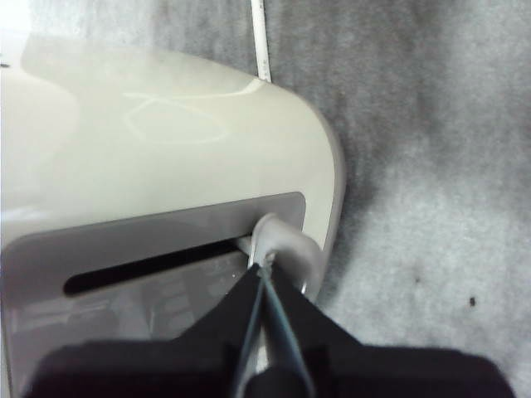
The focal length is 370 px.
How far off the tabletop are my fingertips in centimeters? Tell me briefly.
I'd estimate 7.5cm.
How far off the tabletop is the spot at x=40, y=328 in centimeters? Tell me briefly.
It's 14.3cm up.
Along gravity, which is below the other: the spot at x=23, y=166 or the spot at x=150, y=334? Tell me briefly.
The spot at x=150, y=334 is lower.
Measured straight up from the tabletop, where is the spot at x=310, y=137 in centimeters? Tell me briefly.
Its height is 2.9cm.
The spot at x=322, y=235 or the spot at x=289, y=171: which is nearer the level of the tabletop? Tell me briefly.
The spot at x=322, y=235 is lower.
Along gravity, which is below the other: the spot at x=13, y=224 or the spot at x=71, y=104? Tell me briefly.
The spot at x=71, y=104 is lower.
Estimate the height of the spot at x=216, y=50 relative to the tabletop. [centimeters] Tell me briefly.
Its height is 0.0cm.
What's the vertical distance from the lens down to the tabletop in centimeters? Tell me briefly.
It's 16.2cm up.
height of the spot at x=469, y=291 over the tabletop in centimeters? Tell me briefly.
It's 0.0cm up.
